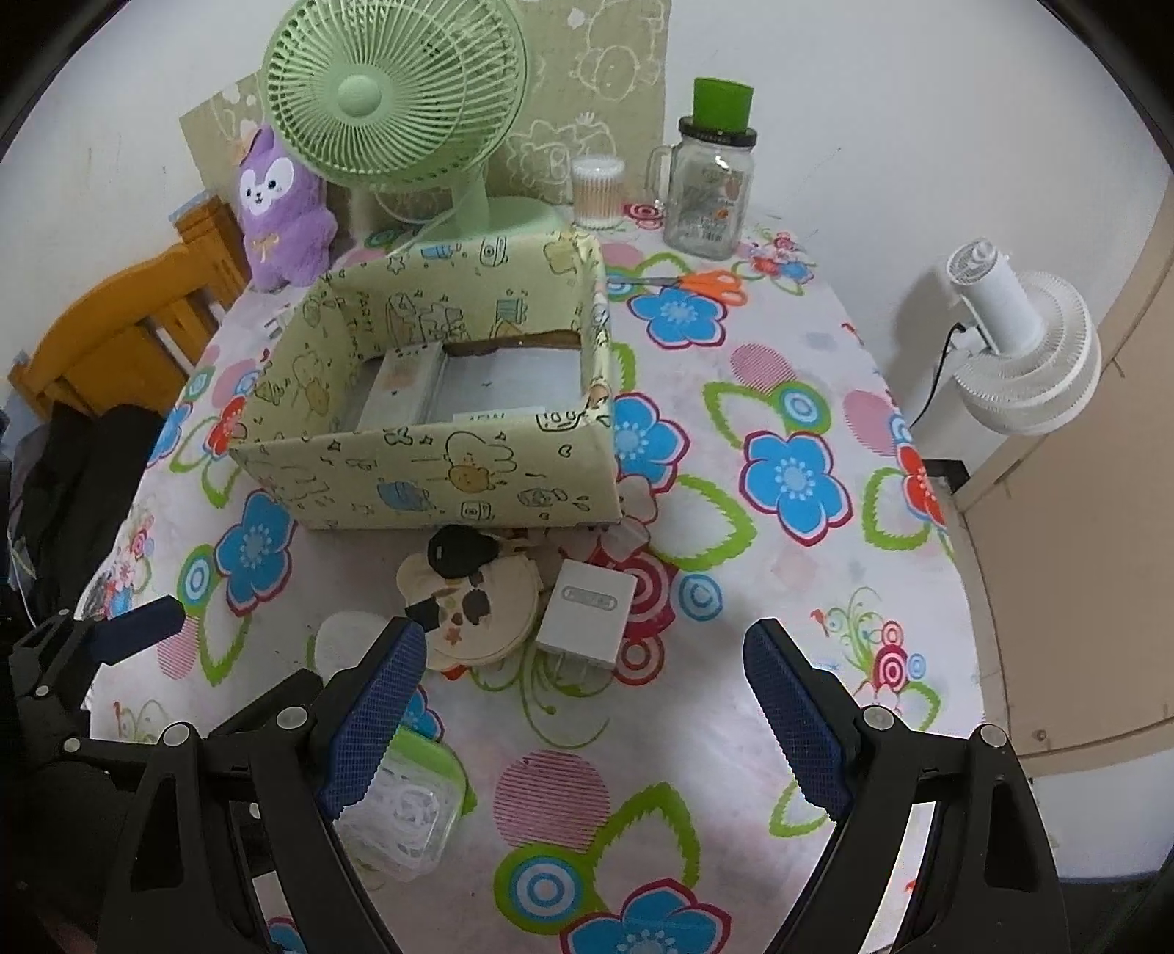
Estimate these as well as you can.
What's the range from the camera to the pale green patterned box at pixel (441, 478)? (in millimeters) Approx. 199 millimeters
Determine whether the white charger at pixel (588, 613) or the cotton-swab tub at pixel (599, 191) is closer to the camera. The white charger
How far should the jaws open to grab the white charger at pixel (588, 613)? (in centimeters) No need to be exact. Approx. 4 centimeters
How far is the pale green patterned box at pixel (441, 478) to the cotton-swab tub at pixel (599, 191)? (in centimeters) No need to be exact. Approx. 37 centimeters
